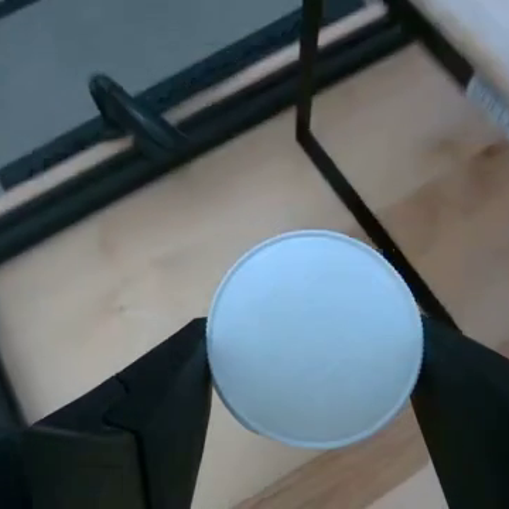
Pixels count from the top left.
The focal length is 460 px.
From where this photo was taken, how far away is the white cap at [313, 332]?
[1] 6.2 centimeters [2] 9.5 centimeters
2

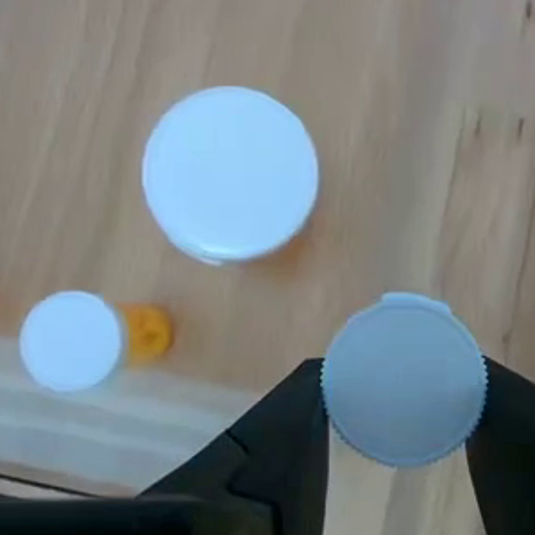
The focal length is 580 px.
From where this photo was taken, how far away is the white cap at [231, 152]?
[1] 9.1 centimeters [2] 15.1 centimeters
2

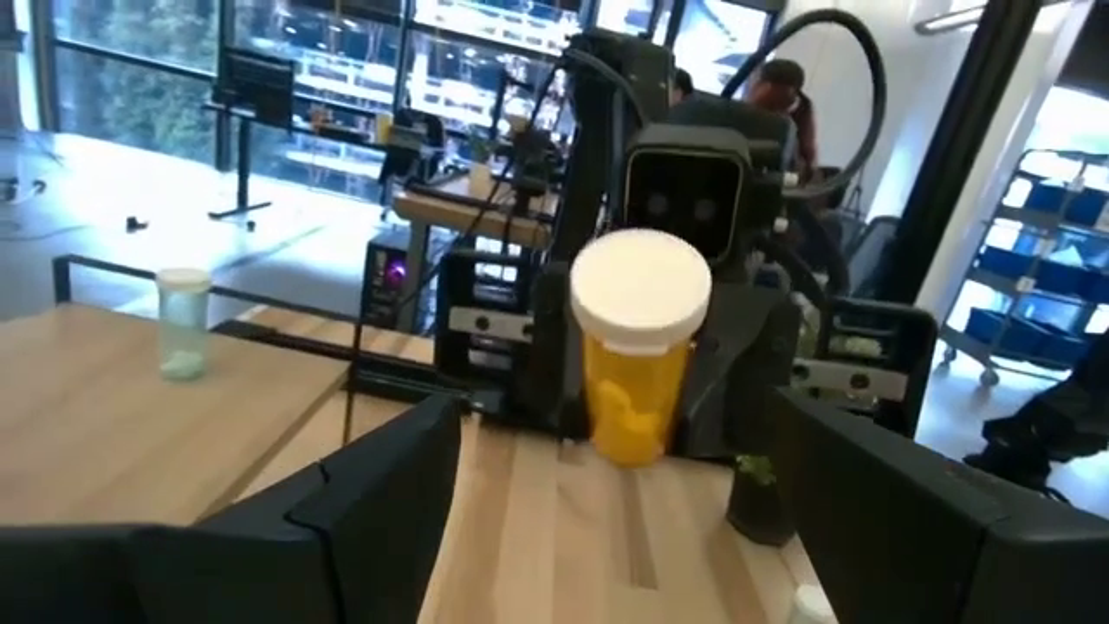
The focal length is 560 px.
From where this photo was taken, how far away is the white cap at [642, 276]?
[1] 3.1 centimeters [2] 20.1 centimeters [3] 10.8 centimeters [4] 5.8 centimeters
3

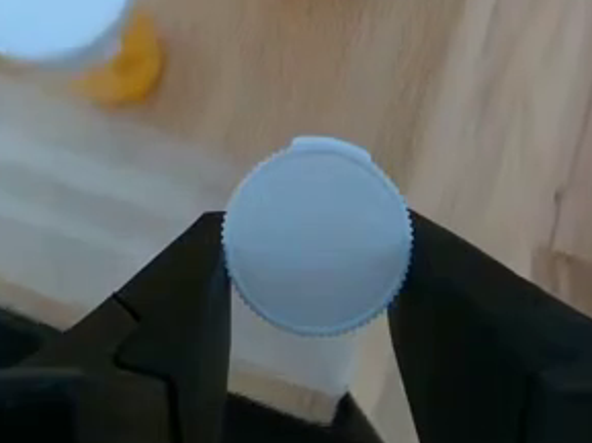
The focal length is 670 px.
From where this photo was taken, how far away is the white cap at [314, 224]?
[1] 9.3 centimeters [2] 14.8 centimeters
1

